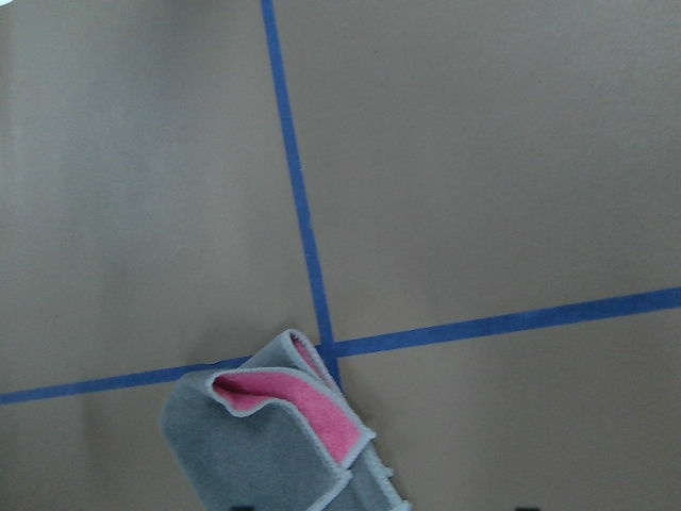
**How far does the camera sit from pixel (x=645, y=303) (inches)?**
Around 9.7 in

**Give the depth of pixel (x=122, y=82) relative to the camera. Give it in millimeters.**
Around 425 mm

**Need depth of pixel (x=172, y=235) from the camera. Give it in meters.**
Around 0.386 m

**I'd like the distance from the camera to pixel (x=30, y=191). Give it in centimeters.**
Around 46.9 cm

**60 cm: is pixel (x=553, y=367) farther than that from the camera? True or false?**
False

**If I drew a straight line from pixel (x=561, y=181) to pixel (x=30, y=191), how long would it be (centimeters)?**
Around 46.4 cm

